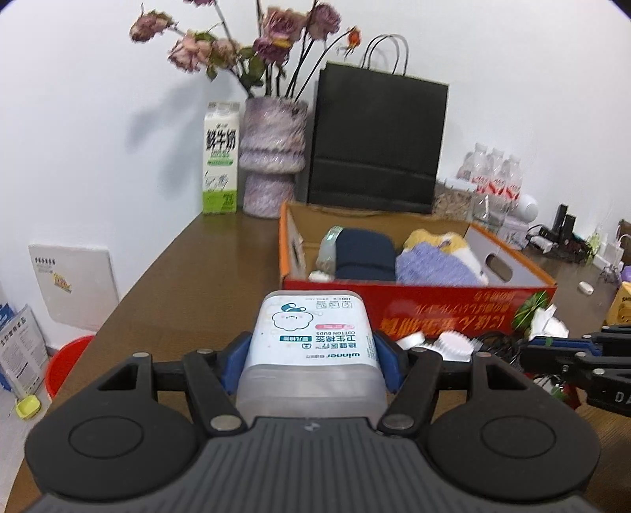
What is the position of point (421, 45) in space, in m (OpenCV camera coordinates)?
(0.254, -0.511, 0.516)

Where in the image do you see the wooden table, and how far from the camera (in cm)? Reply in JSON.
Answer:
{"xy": [189, 284], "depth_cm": 33.6}

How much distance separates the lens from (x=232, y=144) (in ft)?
1.759

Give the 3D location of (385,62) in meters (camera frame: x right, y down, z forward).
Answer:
(0.164, -0.458, 0.543)

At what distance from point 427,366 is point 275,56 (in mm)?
487

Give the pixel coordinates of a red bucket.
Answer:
[67,363]

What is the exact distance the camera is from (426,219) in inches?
17.81

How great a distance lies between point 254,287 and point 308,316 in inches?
8.88

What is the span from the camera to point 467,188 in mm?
561

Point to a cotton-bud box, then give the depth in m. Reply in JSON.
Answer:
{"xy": [312, 336], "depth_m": 0.119}

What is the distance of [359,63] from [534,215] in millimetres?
605

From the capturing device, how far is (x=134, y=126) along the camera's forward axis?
57.7cm

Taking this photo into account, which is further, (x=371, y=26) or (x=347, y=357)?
(x=371, y=26)

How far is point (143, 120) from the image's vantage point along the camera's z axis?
57.4 cm

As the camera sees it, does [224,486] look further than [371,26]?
No

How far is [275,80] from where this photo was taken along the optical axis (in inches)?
17.85

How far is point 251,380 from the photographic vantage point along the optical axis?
10.0 centimetres

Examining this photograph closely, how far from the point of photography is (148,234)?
2.311ft

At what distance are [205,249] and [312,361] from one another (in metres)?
0.369

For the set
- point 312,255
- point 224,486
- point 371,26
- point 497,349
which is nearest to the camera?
point 224,486
